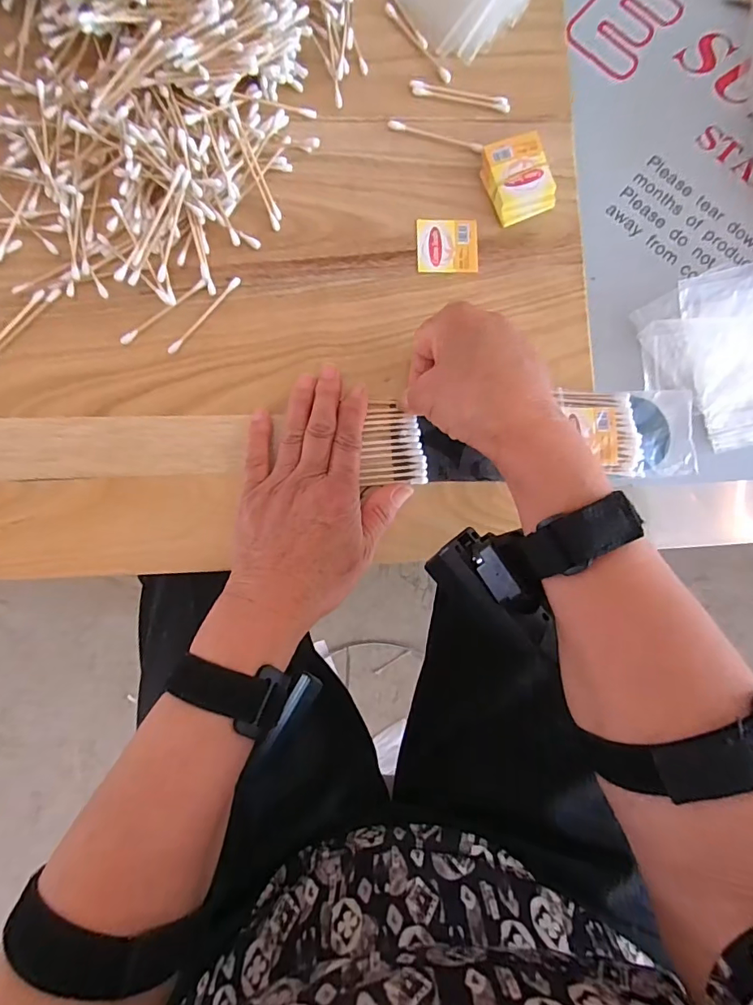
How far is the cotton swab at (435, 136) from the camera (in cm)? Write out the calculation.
Endpoints: (386, 123), (483, 150)
Real size ≈ 7.3 cm
Size in pixels = sqrt((483 - 386)^2 + (150 - 123)^2) = 101 px
Focal length ≈ 470 px
Distance = focal length * real size / size in pixels = 470 * 7.3 / 101 = 34.0 cm
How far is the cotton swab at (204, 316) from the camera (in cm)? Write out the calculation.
Endpoints: (240, 278), (168, 354)
Real size ≈ 7.2 cm
Size in pixels = sqrt((240 - 168)^2 + (354 - 278)^2) = 105 px
Distance = focal length * real size / size in pixels = 470 * 7.2 / 105 = 32.2 cm
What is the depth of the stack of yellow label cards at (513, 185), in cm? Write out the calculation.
Endpoints: (503, 139), (531, 218)
Real size ≈ 6.0 cm
Size in pixels = sqrt((531 - 503)^2 + (218 - 139)^2) = 84 px
Distance = focal length * real size / size in pixels = 470 * 6.0 / 84 = 33.6 cm
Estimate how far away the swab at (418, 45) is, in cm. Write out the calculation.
Endpoints: (385, 3), (451, 81)
Real size ≈ 7.4 cm
Size in pixels = sqrt((451 - 385)^2 + (81 - 3)^2) = 102 px
Distance = focal length * real size / size in pixels = 470 * 7.4 / 102 = 34.1 cm
